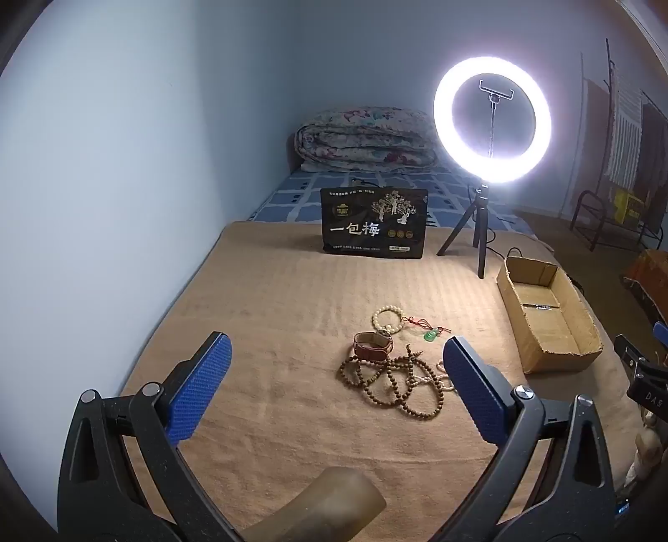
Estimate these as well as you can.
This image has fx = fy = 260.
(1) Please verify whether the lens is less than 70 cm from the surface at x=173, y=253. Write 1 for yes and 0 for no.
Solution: 1
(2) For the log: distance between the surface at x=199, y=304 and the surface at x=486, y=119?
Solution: approx. 68.7 cm
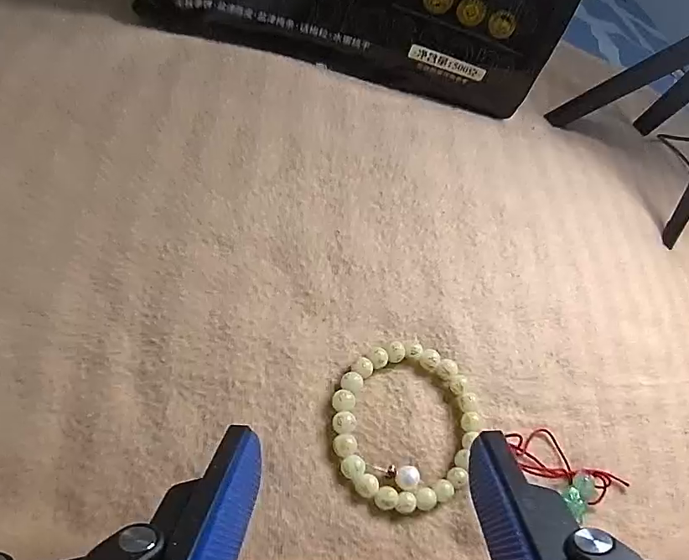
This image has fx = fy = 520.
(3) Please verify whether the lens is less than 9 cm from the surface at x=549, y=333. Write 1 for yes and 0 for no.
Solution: 0
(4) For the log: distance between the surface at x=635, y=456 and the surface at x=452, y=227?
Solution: approx. 14.0 cm
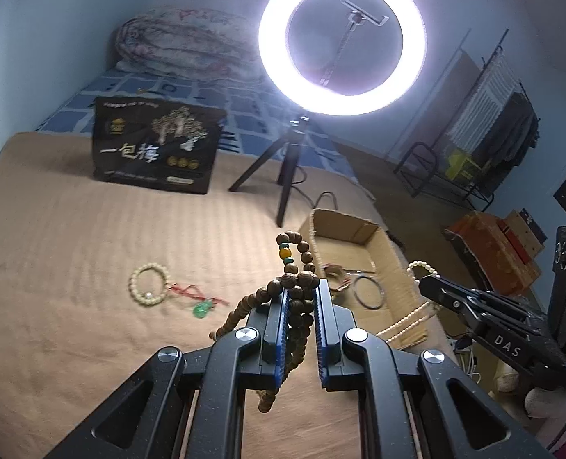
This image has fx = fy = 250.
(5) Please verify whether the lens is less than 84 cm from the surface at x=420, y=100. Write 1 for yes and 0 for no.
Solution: 0
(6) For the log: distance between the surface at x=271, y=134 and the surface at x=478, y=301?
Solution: approx. 76.9 cm
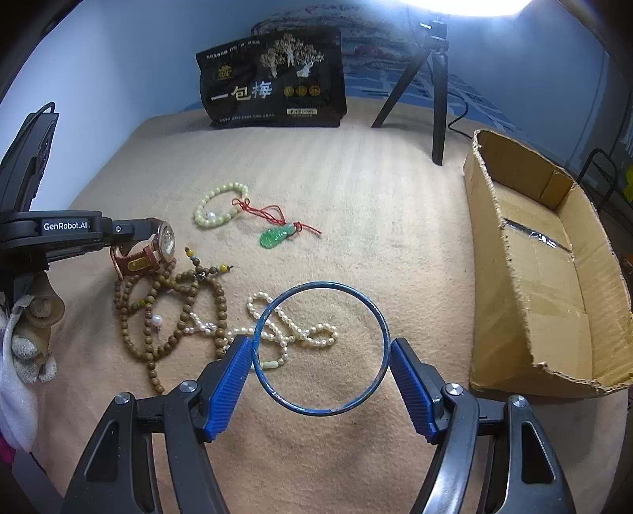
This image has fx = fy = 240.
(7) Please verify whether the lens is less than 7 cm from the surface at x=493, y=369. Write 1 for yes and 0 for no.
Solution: 0
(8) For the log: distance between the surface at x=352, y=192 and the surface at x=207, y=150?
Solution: approx. 23.7 cm
